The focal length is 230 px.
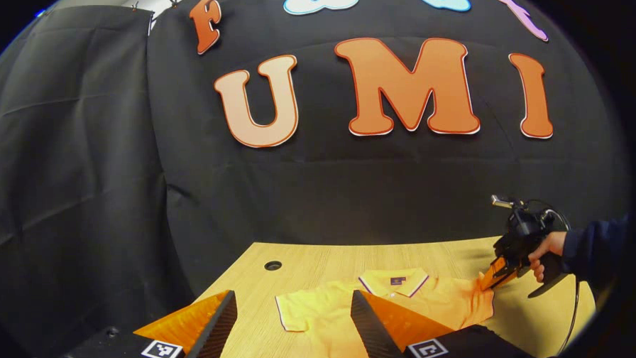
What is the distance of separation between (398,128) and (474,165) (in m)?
0.270

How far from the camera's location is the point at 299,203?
71.3 cm

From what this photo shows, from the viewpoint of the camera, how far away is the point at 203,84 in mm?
653

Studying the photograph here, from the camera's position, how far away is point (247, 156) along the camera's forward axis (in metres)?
0.699

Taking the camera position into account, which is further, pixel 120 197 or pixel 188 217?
pixel 188 217

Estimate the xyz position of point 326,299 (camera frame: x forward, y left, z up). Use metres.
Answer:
(0.474, -0.028, -0.325)

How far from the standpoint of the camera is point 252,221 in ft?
2.484

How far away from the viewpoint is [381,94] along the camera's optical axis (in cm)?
55.7

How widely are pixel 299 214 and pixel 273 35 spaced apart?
0.663 metres

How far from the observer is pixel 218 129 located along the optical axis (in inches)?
27.04

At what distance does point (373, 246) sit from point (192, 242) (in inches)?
27.34

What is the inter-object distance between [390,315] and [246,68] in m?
0.746

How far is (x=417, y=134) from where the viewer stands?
579 mm

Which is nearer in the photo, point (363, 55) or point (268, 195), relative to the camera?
point (363, 55)

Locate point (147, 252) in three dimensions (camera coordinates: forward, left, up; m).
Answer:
(0.614, 0.614, -0.296)

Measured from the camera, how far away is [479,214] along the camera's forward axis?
1.987 ft

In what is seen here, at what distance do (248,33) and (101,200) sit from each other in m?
0.793

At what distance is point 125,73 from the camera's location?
571 mm

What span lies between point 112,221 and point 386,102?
3.100 feet

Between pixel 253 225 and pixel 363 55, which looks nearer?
pixel 363 55

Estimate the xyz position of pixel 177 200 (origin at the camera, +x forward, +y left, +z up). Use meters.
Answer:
(0.756, 0.541, -0.087)
